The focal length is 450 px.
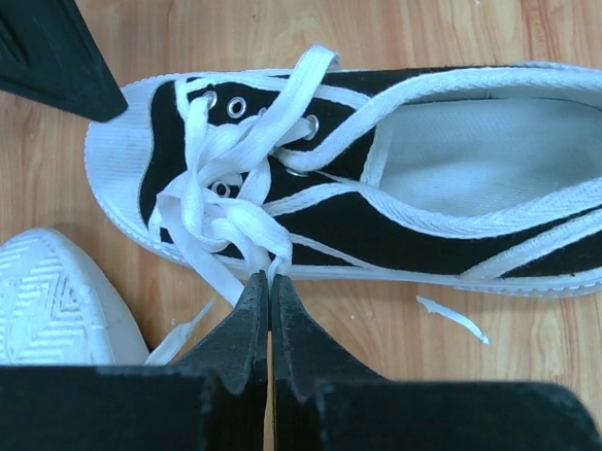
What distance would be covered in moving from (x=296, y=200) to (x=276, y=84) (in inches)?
1.98

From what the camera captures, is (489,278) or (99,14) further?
(99,14)

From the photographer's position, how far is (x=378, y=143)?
0.530 feet

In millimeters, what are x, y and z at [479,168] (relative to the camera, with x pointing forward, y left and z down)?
(167, -65, -21)

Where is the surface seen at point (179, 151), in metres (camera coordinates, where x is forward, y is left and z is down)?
(0.199, 0.055, -0.033)

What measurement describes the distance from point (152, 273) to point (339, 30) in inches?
6.40

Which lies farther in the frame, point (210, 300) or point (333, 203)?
point (210, 300)

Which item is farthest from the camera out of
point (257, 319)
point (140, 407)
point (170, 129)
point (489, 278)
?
point (170, 129)

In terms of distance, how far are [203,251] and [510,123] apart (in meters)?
0.124

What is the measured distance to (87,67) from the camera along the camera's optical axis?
0.150 meters

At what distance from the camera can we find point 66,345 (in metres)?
0.191

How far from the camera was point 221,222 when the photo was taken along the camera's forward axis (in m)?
0.147

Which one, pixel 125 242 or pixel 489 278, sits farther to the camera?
pixel 125 242

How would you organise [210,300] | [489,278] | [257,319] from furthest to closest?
[210,300] > [489,278] > [257,319]

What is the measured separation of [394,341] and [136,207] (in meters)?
0.132

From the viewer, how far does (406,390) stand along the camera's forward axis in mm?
33

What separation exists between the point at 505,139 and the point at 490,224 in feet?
0.175

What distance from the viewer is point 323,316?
211 mm

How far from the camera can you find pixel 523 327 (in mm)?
186

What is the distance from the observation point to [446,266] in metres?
0.142

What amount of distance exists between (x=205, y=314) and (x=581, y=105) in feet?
0.600

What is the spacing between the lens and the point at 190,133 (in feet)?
0.593

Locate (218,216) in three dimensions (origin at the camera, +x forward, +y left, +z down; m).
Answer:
(0.151, 0.028, -0.003)
